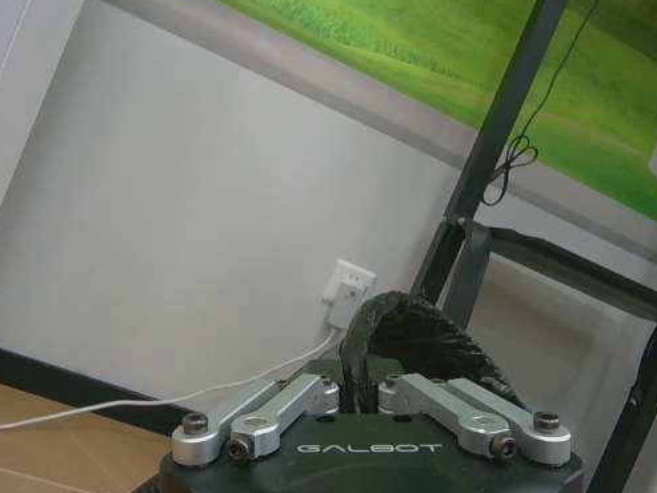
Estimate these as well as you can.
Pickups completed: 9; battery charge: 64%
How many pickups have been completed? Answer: 9 pickups have been completed.
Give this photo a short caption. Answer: Gripper facing black plastic by a wall
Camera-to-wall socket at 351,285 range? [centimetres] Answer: 101.1 cm
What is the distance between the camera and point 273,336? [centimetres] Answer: 101.4 cm
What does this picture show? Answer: A robot gripper is in front of a pale wall with a plugged-in white cable, a dark metal frame, something covered in shiny black plastic and part of a green grassy picture.
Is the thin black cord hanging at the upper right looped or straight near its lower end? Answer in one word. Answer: Looped
